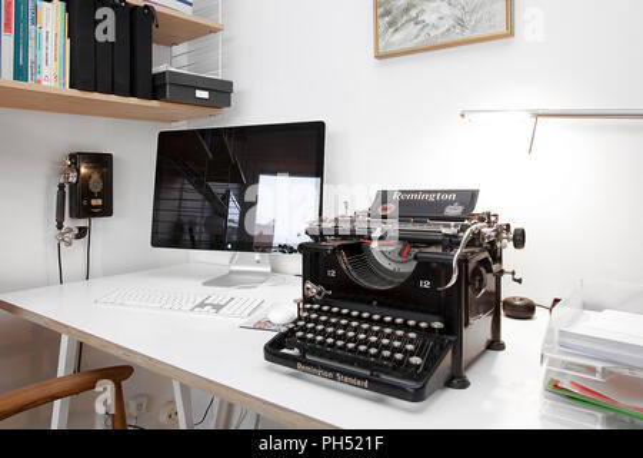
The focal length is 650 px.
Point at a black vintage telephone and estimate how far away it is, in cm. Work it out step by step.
Position in the image: (83, 192)
Edge pixels: (66, 245), (97, 153)
Span in pixels = √((97 − 66)² + (245 − 153)²) = 97 px
Actual span ≈ 31.3 cm
Depth = focal length × actual span / span in pixels = 650 × 31.3 / 97 = 209.7 cm
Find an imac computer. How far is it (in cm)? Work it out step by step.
Position in the image: (239, 193)
Edge pixels: (153, 218), (323, 168)
Span in pixels = √((323 − 153)² + (218 − 168)²) = 177 px
Actual span ≈ 54.4 cm
Depth = focal length × actual span / span in pixels = 650 × 54.4 / 177 = 199.8 cm
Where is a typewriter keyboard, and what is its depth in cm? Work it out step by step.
Position in the image: (366, 341)
Edge pixels: (282, 328), (443, 352)
Span in pixels = √((443 − 282)² + (352 − 328)²) = 163 px
Actual span ≈ 32.4 cm
Depth = focal length × actual span / span in pixels = 650 × 32.4 / 163 = 129.2 cm
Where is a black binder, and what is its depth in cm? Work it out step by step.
Position in the image: (142, 50)
Edge pixels: (140, 98), (143, 6)
Span in pixels = √((143 − 140)² + (98 − 6)²) = 92 px
Actual span ≈ 27.2 cm
Depth = focal length × actual span / span in pixels = 650 × 27.2 / 92 = 192.2 cm
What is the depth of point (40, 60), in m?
1.744
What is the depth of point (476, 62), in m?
1.726
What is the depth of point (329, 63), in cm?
201.2
